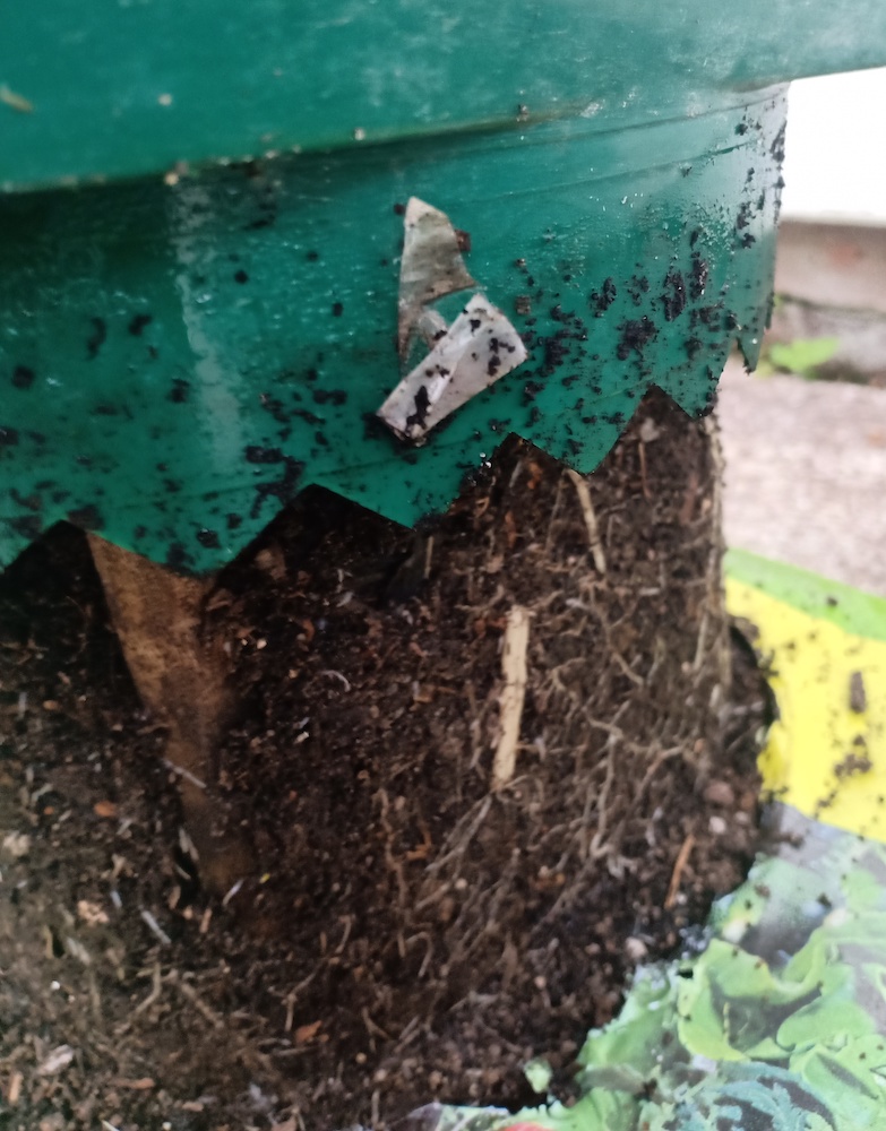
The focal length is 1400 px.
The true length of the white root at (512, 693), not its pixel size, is 5.3 cm.
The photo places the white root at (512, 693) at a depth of 40.2 cm.
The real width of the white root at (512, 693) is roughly 0.7 cm.
